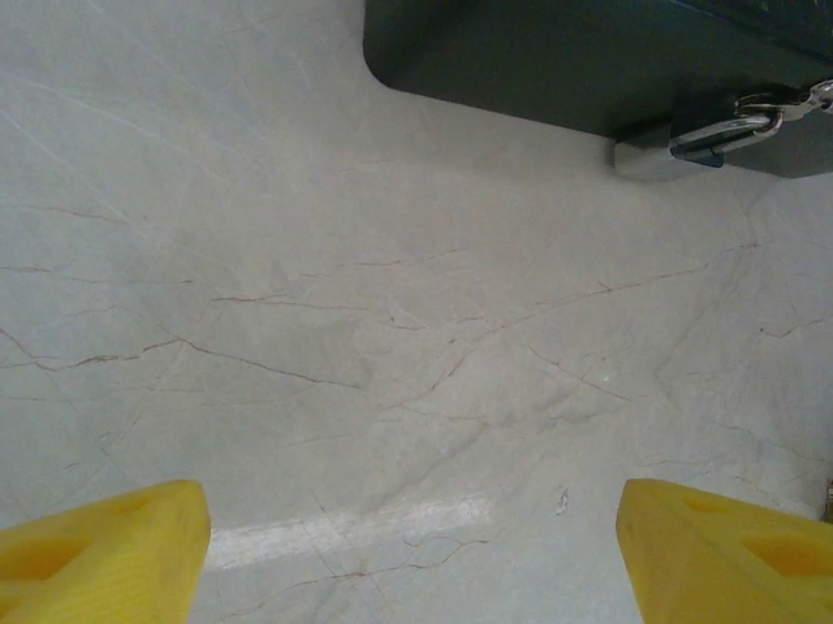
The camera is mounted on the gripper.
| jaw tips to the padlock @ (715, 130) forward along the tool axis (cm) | 11.2 |
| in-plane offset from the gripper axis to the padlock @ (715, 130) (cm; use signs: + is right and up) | [10.3, 5.3] |
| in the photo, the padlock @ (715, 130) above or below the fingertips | above |
